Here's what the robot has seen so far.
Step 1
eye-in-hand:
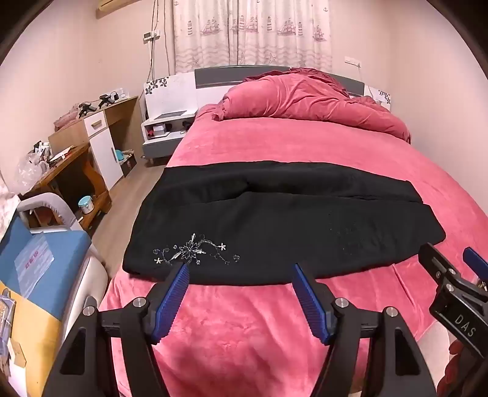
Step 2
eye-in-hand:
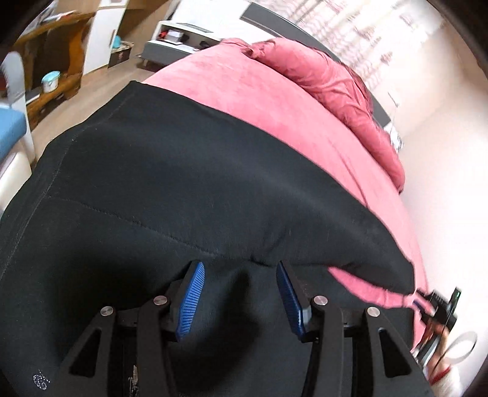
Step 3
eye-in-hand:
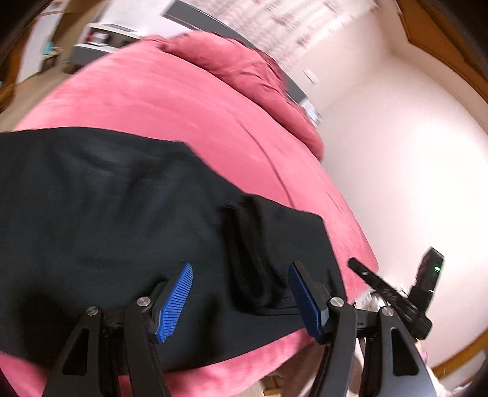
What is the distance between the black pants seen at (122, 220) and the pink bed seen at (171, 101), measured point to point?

approximately 35.6 cm

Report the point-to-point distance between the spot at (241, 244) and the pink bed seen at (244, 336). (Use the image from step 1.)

approximately 15.2 cm

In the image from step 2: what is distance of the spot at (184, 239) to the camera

approximately 11.6 cm

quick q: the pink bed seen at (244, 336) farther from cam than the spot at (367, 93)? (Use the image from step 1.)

no

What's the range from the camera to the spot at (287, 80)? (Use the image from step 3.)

approximately 170.2 cm

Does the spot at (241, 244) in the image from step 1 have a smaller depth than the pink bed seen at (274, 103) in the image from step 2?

yes

